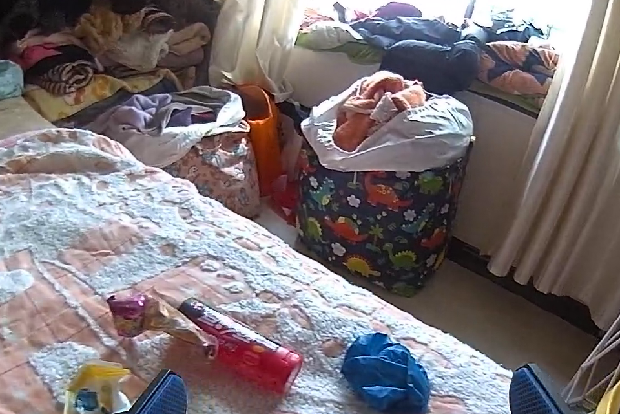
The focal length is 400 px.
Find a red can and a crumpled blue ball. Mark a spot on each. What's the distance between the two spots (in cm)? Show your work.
Red can: pixel (247, 349), depth: about 24.2 cm
Crumpled blue ball: pixel (384, 375), depth: about 26.1 cm
Offset across the image: about 9.1 cm
Depth offset = 26.1 - 24.2 = 1.9 cm
Straight-line distance = sqrt(offset across the image^2 + depth offset^2) = sqrt(9.1^2 + 1.9^2) = 9.3 cm
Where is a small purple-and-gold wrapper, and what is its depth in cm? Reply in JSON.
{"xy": [148, 314], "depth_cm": 23.1}
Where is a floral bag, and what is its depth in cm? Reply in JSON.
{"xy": [213, 165], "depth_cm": 118.3}
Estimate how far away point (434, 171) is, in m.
1.01
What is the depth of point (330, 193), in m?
1.13
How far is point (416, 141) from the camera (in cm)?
96.0
